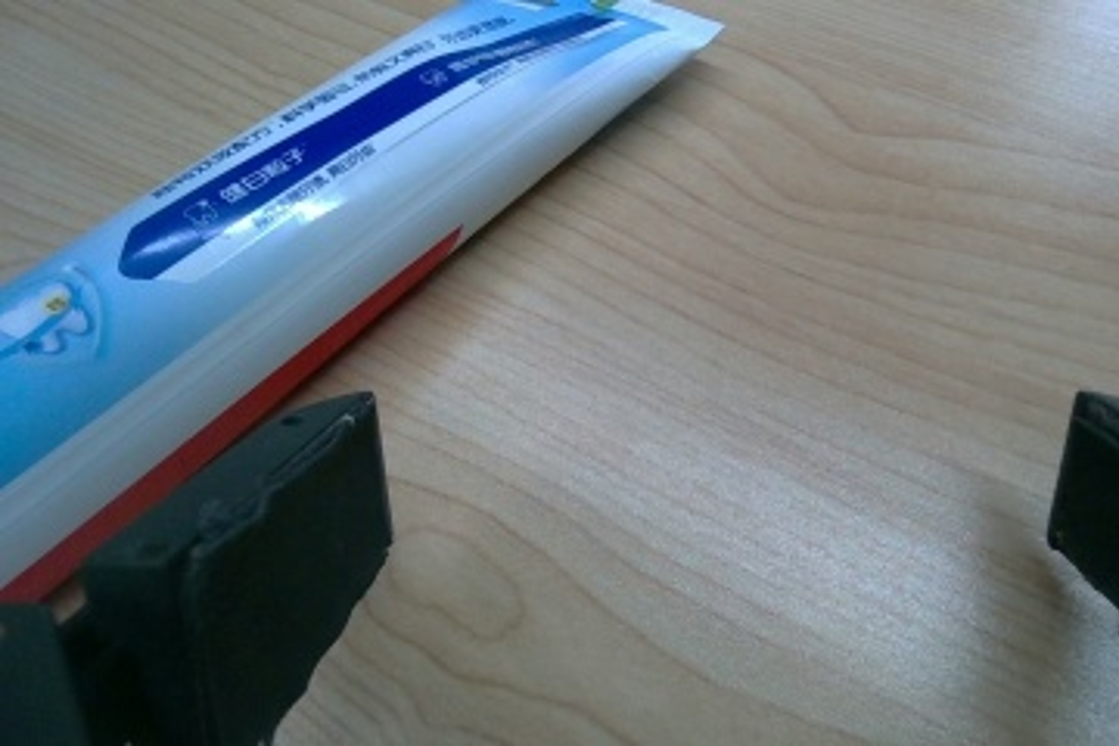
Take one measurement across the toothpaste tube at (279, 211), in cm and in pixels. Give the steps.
Real span ≈ 3.8 cm
Opposite edges: (225, 144), (370, 322)
Span in the image = √((370 - 225)² + (322 - 144)²) = 230 px
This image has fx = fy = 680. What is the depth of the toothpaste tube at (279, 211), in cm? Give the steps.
Depth = focal length · real span / span in the image = 680 · 3.8 / 230 = 11.2 cm
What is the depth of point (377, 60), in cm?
13.3
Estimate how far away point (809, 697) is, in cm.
9.6
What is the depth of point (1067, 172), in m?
0.138
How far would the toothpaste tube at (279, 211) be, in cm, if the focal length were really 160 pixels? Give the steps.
Depth = focal length · real span / span in the image = 160 · 3.8 / 230 = 2.6 cm
